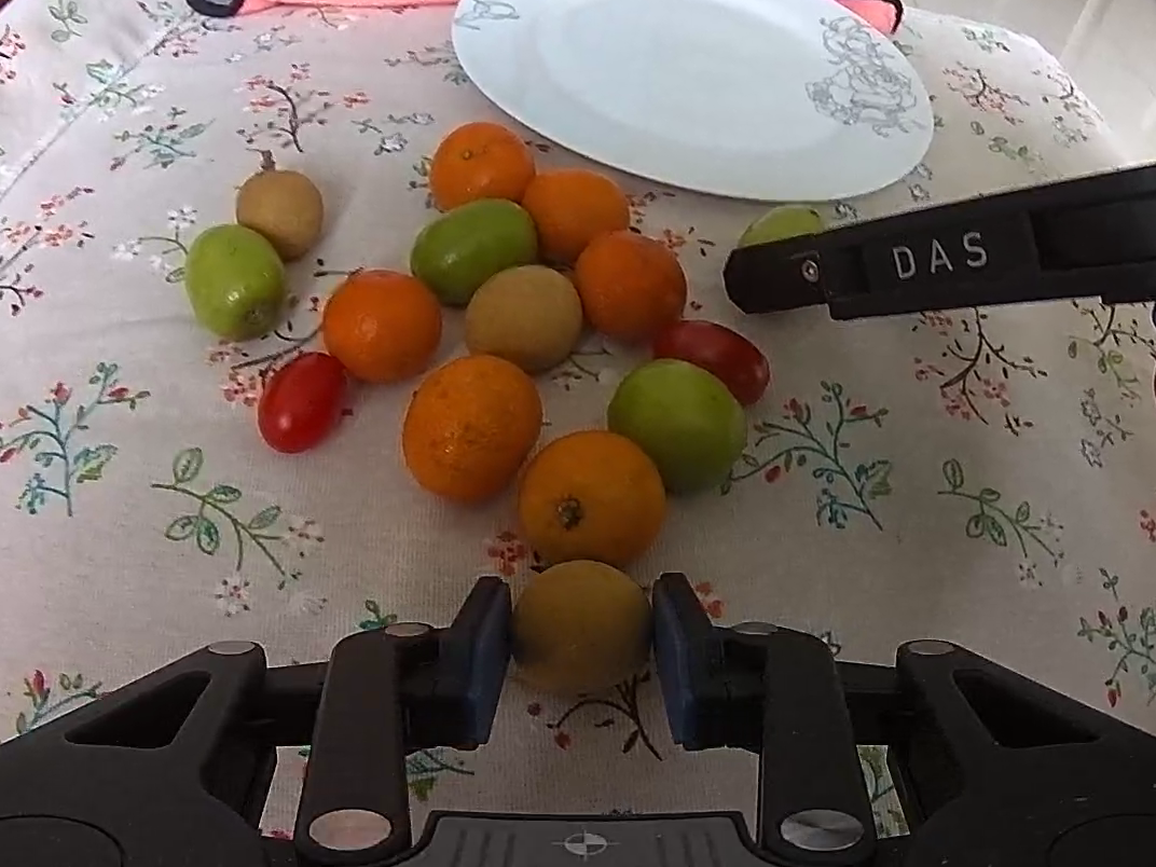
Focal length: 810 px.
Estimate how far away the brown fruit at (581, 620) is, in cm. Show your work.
True size ≈ 2.4 cm
Edges: (577, 561), (587, 691)
Size in the image = √((587 − 577)² + (691 − 561)²) = 130 px
Depth = focal length × true size / size in the image = 810 × 2.4 / 130 = 15.0 cm
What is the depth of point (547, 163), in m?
0.270
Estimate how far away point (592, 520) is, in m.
0.165
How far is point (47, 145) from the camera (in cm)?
25.5
